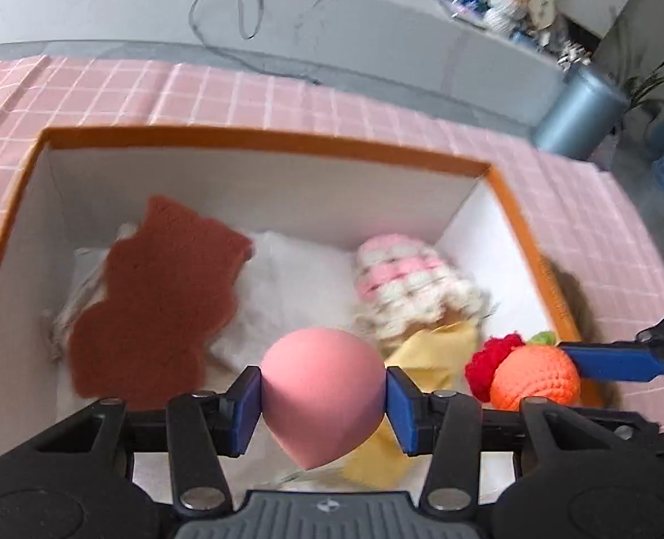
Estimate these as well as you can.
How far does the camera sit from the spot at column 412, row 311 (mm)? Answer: 270 mm
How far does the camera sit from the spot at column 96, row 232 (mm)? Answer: 257 mm
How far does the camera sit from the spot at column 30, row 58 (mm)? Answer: 384 mm
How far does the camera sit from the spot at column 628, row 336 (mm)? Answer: 404 mm
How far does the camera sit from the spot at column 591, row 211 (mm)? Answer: 529 mm
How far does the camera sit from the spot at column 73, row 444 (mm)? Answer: 76 mm
